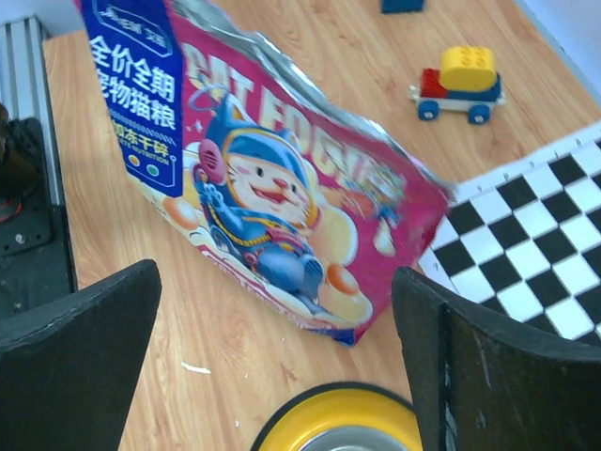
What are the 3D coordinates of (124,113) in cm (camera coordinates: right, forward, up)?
(-13.7, 30.8, 8.7)

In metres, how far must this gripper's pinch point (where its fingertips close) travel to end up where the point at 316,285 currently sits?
0.15

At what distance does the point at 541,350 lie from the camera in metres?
0.07

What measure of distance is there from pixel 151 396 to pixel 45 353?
0.39 meters

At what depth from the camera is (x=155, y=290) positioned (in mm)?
143

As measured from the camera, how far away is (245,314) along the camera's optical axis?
45.3cm

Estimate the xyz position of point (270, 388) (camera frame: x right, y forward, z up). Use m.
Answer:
(-0.031, 0.423, -0.171)

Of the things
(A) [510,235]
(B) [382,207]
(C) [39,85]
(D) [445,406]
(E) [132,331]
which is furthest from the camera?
(C) [39,85]

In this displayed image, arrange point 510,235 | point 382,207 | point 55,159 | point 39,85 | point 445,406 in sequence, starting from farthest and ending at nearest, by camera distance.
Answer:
point 39,85
point 55,159
point 510,235
point 382,207
point 445,406

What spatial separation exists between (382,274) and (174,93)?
186mm

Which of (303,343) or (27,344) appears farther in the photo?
(303,343)

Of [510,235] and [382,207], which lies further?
[510,235]

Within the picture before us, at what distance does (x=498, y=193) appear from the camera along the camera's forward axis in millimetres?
496

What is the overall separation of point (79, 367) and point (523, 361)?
0.302ft

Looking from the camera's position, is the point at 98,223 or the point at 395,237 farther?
the point at 98,223

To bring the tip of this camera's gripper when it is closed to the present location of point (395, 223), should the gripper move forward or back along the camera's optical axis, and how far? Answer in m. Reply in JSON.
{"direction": "forward", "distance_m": 0.070}

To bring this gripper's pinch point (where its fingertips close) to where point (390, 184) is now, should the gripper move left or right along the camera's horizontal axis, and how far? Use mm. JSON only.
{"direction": "right", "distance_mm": 55}

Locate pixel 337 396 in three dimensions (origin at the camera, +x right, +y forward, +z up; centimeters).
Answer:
(3.7, 40.8, -17.2)

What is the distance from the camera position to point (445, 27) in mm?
598

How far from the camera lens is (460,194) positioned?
1.632ft

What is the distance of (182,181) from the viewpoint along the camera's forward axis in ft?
1.10

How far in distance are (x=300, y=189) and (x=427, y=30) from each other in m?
0.47

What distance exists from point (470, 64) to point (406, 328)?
0.43 m

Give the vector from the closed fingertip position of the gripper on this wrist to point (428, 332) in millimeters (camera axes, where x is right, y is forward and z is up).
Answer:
(44, -40, -11)

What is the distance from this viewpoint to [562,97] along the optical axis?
545mm

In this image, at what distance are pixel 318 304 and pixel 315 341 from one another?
0.14 metres

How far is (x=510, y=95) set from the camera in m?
0.55
